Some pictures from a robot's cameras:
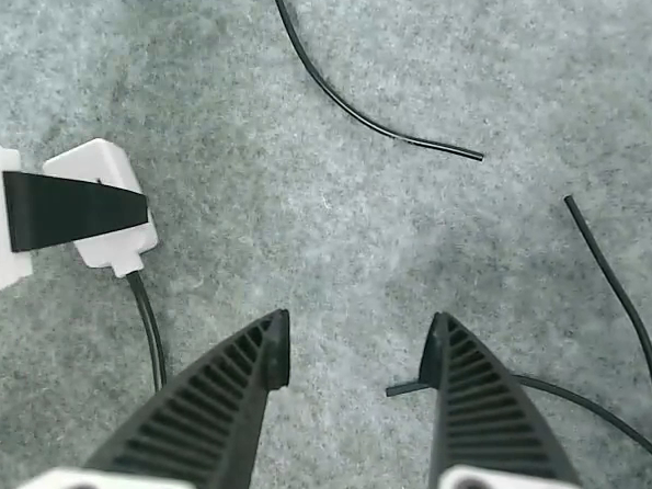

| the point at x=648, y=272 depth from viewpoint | 212 mm. |
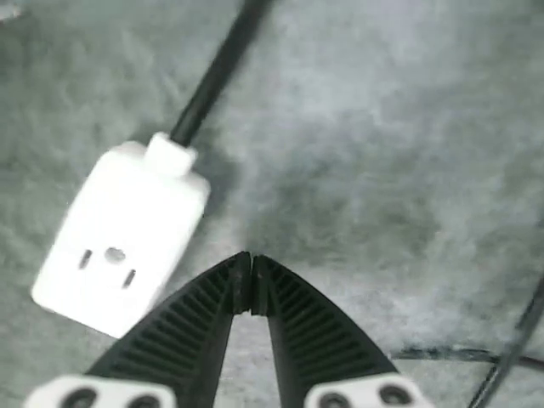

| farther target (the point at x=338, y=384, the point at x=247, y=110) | The point at x=247, y=110. |
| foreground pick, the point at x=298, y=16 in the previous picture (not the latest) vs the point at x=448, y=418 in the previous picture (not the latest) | The point at x=448, y=418 in the previous picture (not the latest). |
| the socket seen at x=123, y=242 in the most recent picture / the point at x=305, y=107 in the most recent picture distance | 59 mm. |
